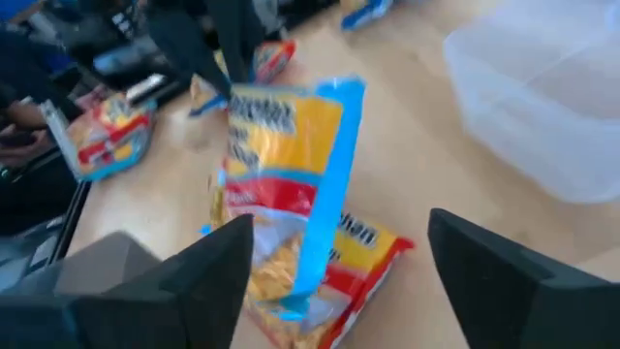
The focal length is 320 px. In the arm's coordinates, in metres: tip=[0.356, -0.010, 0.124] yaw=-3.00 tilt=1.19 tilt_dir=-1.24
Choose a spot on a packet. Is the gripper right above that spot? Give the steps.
Packet: pixel (356, 18)
Spot straight below the gripper: (417, 340)
Gap right in the picture ≈ 0.020 m (as if seen from straight overhead; perspective puts the point's pixel left of the landing spot)
Gap up in the picture ≈ 0.418 m
Picture right, in the arm's axes = (cos(yaw), sin(yaw)) = (cos(-3.00), sin(-3.00)) = (-0.990, -0.141)
Picture up, in the arm's axes = (-sin(yaw), cos(yaw)) = (0.141, -0.990)
Move = gap right * picture right + gap up * picture up = 0.020 * (-0.990, -0.141) + 0.418 * (0.141, -0.990) = (0.039, -0.417) m
Goal = tip + move = (0.356, -0.010) + (0.039, -0.417) = (0.395, -0.427) m
Length of the move = sqrt(0.039^2 + (-0.417)^2) = 0.419 m
Lined up (within 0.02 m)? 0.419 >= 0.02, so no
